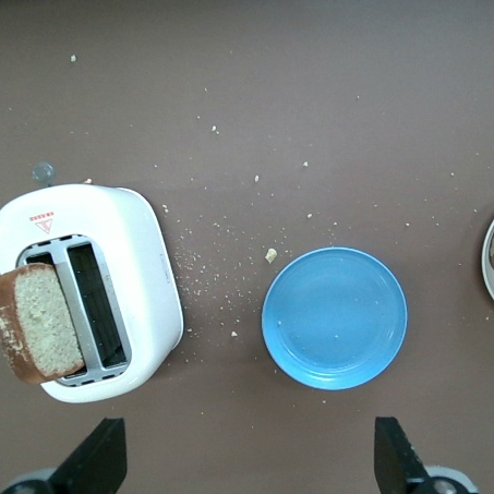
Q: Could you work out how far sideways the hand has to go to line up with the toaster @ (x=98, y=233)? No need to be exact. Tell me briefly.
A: For the toaster: 17 cm to the left.
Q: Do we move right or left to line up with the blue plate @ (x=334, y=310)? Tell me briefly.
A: My answer: right.
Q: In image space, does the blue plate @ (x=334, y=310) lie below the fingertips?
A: No.
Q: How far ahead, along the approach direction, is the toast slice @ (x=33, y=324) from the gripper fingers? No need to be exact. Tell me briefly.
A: 19 cm more.
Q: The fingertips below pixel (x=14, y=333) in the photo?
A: Yes.
